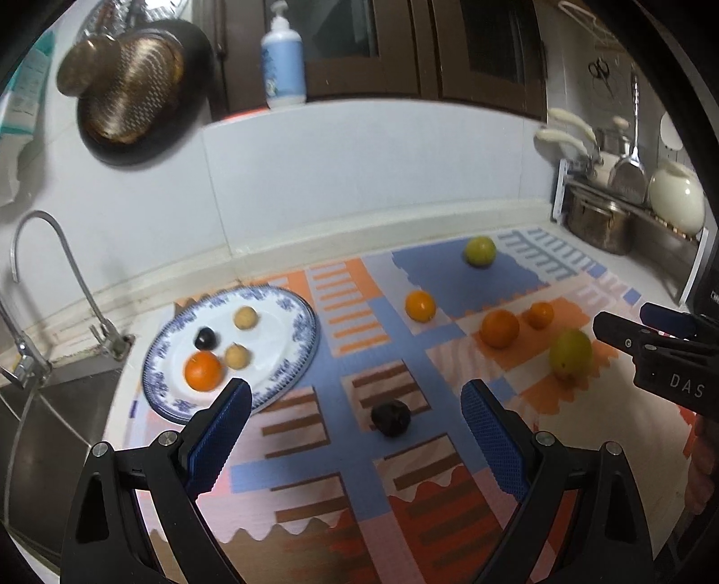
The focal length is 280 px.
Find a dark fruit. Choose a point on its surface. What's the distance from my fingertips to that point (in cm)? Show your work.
Where the fingertips would meet: at (355, 377), depth ≈ 13.1 cm
Dark fruit: at (390, 418), depth ≈ 18.4 cm
Forward = object depth - fingertip depth = 18.4 - 13.1 = 5.3 cm
Right of the fingertips ≈ 2.4 cm
Down from the fingertips ≈ 4.6 cm
Straight-line distance = √(forward² + right² + down²) = √(5.3² + 2.4² + 4.6²) = 7.4 cm
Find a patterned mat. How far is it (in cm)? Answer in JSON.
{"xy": [351, 472], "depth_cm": 17.2}
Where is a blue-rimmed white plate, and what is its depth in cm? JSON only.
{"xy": [297, 328], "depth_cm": 29.1}
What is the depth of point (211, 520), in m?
0.135
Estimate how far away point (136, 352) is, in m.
0.291
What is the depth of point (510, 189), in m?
0.484
